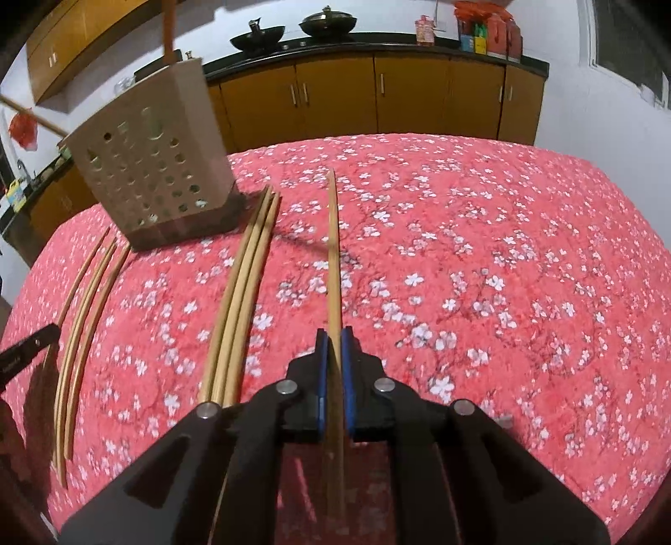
* **3D distance between the surface at (353, 106) and the beige perforated utensil holder at (154, 167) (inches):** 49.0
* **the beige perforated utensil holder at (154, 167) distance from viewpoint (inches):** 5.8
* **viewer distance to the surface at (353, 106) (inches):** 43.4
* **distance from camera to the surface at (321, 60) (inches):** 35.4
* **straight-line distance the surface at (540, 196) to the surface at (321, 274) (inches):** 9.8
* **sensor-to-surface at (540, 196) distance (inches):** 8.0
